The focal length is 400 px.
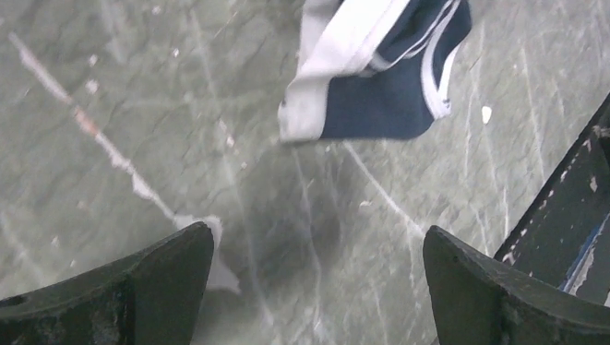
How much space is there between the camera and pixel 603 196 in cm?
29.5

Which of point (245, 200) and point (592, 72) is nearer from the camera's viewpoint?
point (245, 200)

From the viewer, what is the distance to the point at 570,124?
0.277 meters

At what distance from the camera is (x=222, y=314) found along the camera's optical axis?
158 mm

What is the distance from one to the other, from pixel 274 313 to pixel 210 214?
0.166 ft

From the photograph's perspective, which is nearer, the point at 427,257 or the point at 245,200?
the point at 427,257

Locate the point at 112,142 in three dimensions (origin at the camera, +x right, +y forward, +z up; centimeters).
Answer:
(-6.6, 14.1, 1.0)

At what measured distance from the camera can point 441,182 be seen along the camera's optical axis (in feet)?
0.705

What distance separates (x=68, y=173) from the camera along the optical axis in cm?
13.5

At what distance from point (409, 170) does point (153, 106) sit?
124 millimetres

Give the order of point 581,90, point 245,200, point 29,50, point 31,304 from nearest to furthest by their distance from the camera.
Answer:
point 31,304 < point 29,50 < point 245,200 < point 581,90

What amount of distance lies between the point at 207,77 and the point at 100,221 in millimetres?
64

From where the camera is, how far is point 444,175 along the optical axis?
0.215 meters

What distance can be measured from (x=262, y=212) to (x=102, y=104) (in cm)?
7.0

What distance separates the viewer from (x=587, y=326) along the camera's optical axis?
0.176 feet

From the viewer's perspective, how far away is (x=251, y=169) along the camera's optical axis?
6.45 inches

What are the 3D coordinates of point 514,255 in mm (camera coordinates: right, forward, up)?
(134, 244, -53)

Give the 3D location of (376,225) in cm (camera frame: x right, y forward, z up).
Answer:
(3.6, 19.4, -2.6)

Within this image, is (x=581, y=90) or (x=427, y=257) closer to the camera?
(x=427, y=257)

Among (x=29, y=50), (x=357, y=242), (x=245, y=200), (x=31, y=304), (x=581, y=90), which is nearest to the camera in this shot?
(x=31, y=304)

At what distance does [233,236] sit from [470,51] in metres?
0.170

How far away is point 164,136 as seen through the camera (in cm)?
14.9

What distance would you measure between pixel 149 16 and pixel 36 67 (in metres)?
0.040
